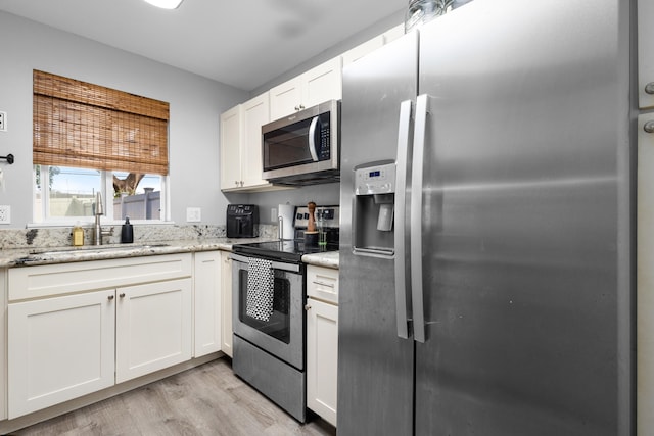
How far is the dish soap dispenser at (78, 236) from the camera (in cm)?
218.0
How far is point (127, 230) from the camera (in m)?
2.404
